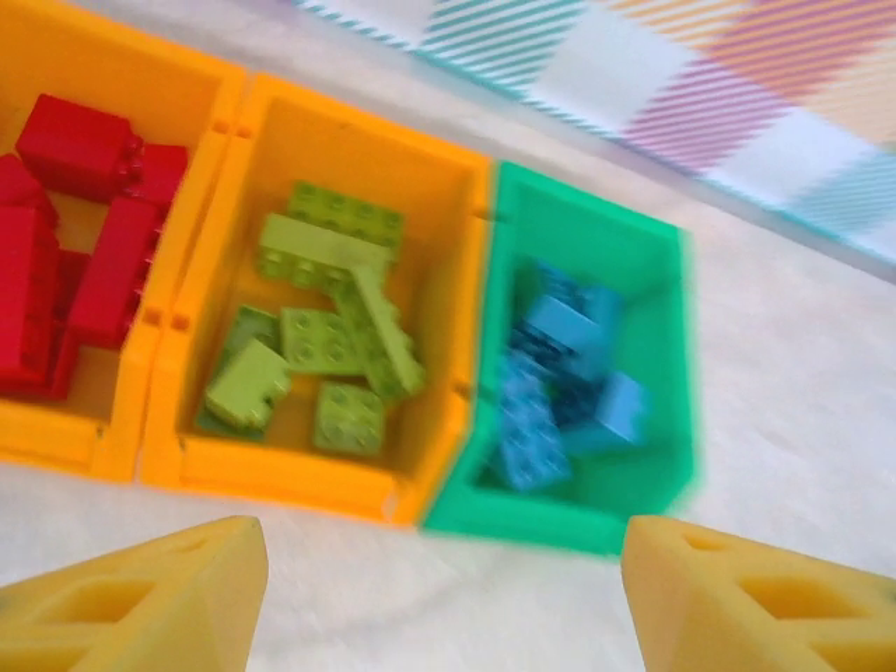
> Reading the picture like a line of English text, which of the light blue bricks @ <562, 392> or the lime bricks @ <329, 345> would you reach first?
The lime bricks
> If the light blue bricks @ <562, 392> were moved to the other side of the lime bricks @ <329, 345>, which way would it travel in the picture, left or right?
Left
